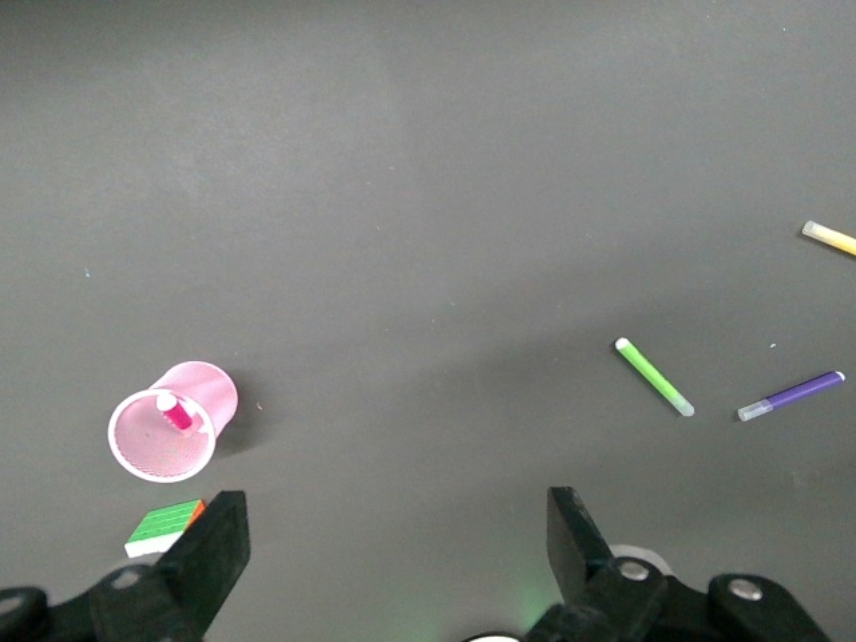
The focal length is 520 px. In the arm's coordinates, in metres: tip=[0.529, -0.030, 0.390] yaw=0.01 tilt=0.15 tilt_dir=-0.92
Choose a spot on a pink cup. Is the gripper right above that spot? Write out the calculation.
Pink cup: at (202, 392)
Going straight down, the gripper lands at: (388, 310)
Error right in the image: about -0.178 m
Error up in the image: about -0.060 m
Image right, in the arm's axes = (cos(yaw), sin(yaw)) = (cos(0.01), sin(0.01)) = (1.000, 0.010)
Image up, in the arm's axes = (-sin(yaw), cos(yaw)) = (-0.010, 1.000)
Move = error right * image right + error up * image up = -0.178 * (1.000, 0.010) + (-0.060) * (-0.010, 1.000) = (-0.177, -0.062) m
Target = tip + move = (0.529, -0.030) + (-0.177, -0.062) = (0.352, -0.092) m
Distance to move = sqrt((-0.177)^2 + (-0.062)^2) = 0.188 m
Lined up (within 0.02 m)? 0.188 >= 0.02, so no
